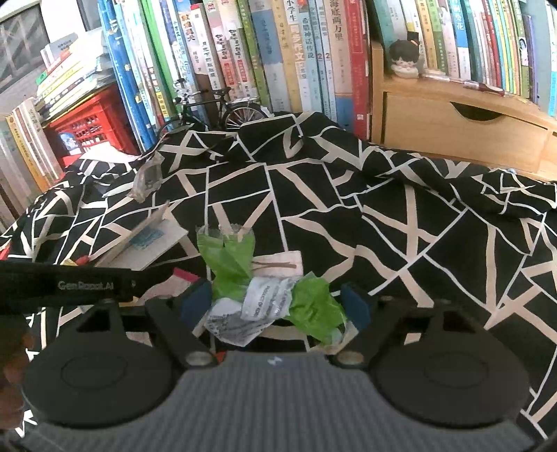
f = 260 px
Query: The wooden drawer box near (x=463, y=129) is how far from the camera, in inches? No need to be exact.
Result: 9 in
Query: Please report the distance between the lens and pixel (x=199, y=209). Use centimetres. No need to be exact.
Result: 27 cm
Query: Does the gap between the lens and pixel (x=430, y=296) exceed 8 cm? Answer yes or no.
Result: yes
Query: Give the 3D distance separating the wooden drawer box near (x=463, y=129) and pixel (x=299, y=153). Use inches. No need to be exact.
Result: 8 in
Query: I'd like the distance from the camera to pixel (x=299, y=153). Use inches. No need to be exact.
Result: 12 in
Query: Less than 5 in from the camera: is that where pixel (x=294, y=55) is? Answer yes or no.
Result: no
